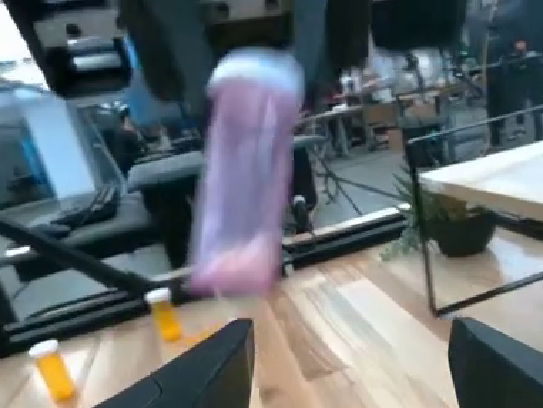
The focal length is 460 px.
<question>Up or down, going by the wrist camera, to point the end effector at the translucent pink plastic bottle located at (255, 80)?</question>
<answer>up</answer>
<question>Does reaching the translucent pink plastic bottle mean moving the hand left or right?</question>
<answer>left</answer>
